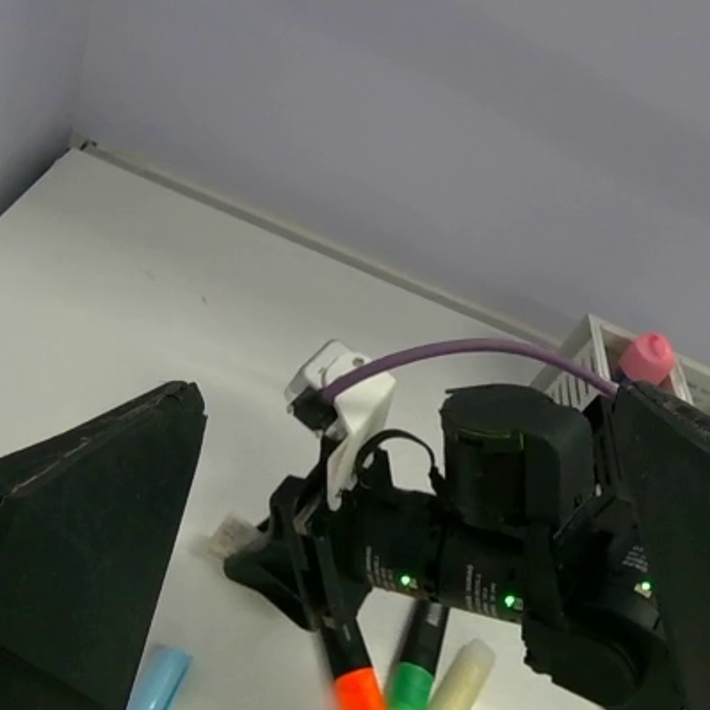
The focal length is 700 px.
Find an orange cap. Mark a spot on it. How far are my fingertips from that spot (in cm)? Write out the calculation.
Where the fingertips would meet: pixel (406, 393), depth ≈ 14.9 cm
Orange cap: pixel (360, 698), depth ≈ 42.9 cm
Forward = object depth - fingertip depth = 42.9 - 14.9 = 28.0 cm
Right of the fingertips ≈ -4.0 cm
Down from the fingertips ≈ 22.0 cm
Distance = √(forward² + right² + down²) = √(28.0² + (-4.0)² + 22.0²) = 35.8 cm
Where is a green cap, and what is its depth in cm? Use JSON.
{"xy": [411, 685], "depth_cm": 44.9}
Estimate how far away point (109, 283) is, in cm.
58.4
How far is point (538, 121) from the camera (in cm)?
69.1
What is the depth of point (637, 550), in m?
0.342
